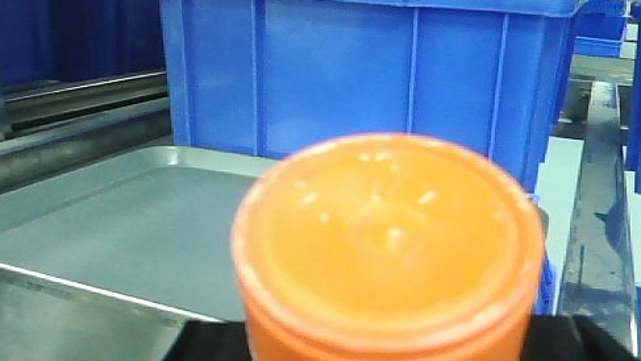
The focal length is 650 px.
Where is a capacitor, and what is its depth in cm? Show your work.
Pixel: (390, 286)
Opposite edges: (246, 328), (527, 328)
Size in the image = 527 - 246 = 281 px
Actual size: about 3.8 cm
Depth = focal length * actual size / size in the image = 650 * 3.8 / 281 = 8.8 cm
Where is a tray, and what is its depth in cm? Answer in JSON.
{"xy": [116, 220], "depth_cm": 44.9}
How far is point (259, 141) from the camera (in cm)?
55.8
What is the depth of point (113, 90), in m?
0.802
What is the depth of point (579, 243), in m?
0.424
